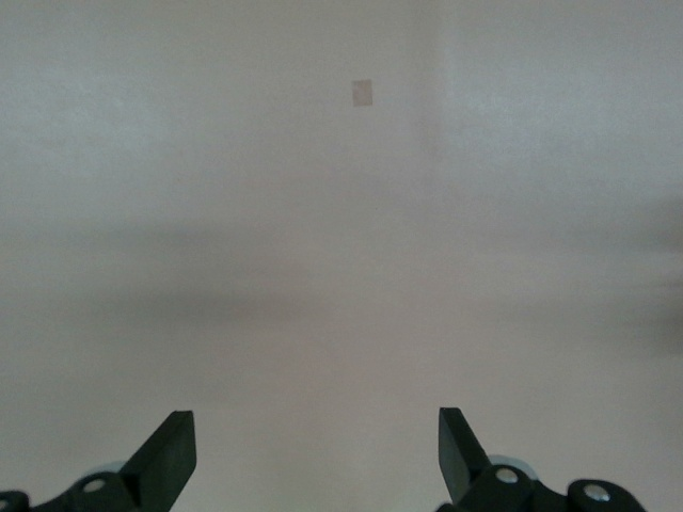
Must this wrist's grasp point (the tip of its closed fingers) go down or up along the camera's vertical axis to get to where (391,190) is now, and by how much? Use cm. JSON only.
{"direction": "up", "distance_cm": 15.1}

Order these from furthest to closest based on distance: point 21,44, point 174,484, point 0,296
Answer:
point 0,296 > point 21,44 > point 174,484

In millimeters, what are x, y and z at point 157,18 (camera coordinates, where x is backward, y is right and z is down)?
(-481, -220, -284)

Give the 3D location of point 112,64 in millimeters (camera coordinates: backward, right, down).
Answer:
(-492, -279, -236)

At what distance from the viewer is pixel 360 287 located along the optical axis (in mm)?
549

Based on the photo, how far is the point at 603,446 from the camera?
59.8cm

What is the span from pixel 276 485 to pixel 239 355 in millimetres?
216

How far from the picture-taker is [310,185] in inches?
20.51

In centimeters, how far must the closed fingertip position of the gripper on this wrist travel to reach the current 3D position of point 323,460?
49.9

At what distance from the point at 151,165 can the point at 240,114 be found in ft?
0.431

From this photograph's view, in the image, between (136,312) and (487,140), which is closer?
(487,140)

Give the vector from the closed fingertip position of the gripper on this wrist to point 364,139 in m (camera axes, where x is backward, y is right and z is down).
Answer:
(-0.344, 0.034, -0.212)

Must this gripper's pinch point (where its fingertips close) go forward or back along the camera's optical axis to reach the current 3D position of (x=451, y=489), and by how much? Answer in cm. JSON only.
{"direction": "back", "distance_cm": 3.5}

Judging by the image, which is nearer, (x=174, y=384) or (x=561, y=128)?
(x=561, y=128)

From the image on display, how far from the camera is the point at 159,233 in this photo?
21.06 inches

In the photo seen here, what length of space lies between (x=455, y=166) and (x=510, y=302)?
7.73 inches

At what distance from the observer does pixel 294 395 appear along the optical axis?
584mm

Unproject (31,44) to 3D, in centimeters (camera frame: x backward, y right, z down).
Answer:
(-48.8, -37.2, -25.7)

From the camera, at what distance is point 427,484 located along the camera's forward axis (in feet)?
2.016

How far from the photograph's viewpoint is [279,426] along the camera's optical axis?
0.594m

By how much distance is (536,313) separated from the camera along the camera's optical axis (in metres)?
0.556

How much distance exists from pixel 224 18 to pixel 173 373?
1.522ft

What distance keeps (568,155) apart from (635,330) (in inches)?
10.26

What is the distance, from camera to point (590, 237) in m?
0.534

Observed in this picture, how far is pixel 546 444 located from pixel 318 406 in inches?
13.30

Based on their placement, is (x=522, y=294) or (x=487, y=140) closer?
(x=487, y=140)

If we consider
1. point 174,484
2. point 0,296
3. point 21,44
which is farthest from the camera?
point 0,296
